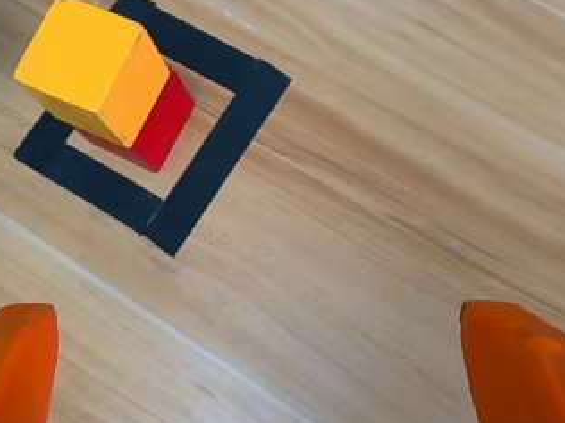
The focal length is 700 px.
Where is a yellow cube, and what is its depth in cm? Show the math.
Pixel: (95, 68)
Edges: (35, 37), (155, 101)
Size in the image = sqrt((155 - 35)^2 + (101 - 37)^2) = 136 px
True size ≈ 5.2 cm
Depth = focal length * true size / size in the image = 700 * 5.2 / 136 = 26.8 cm
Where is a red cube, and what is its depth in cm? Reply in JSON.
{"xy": [170, 113], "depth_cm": 31.7}
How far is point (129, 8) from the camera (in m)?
0.356
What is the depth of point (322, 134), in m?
0.327
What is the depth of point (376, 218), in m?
0.317
